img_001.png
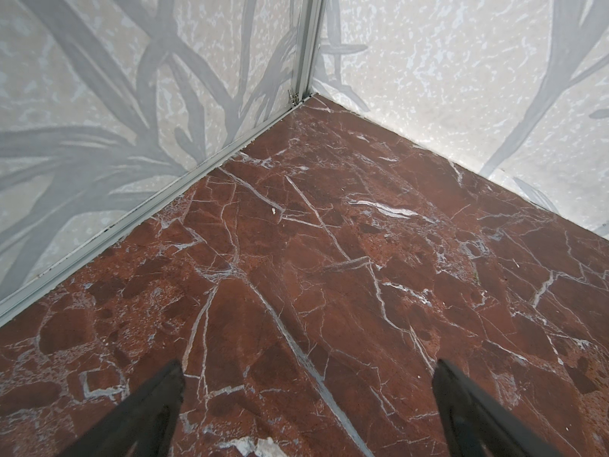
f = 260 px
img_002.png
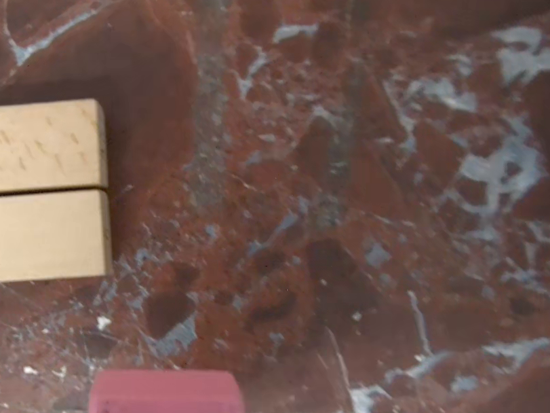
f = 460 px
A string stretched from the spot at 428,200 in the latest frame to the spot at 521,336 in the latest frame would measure 5.0 cm.
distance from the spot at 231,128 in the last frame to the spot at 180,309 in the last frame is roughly 5.9 cm
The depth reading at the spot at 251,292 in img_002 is 15.5 cm.
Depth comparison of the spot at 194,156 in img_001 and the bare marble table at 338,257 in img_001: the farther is the spot at 194,156 in img_001.
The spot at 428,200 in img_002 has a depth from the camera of 16.8 cm.
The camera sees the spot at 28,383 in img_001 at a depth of 18.2 cm.
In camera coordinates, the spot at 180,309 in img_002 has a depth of 15.0 cm.
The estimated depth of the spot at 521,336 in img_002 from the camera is 17.2 cm.
